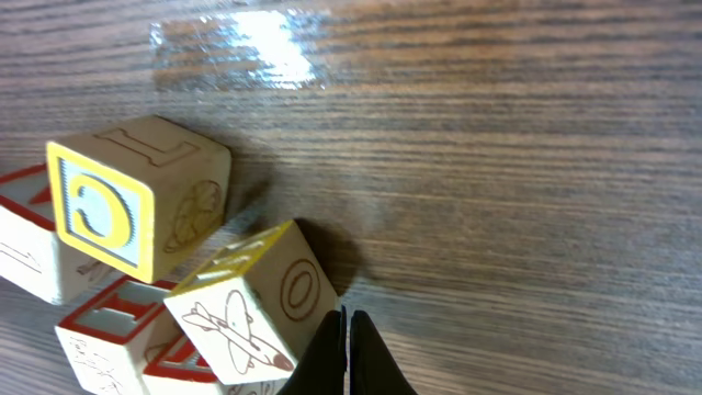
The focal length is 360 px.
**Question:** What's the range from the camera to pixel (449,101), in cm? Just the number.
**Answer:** 8.0

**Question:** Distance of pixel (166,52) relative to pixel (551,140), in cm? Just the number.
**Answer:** 9.9

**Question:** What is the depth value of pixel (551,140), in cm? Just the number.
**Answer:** 7.7

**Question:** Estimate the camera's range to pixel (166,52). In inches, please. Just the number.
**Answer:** 3.8

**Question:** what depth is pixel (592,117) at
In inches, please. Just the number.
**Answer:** 2.9

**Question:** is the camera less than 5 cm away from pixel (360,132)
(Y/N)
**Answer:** N

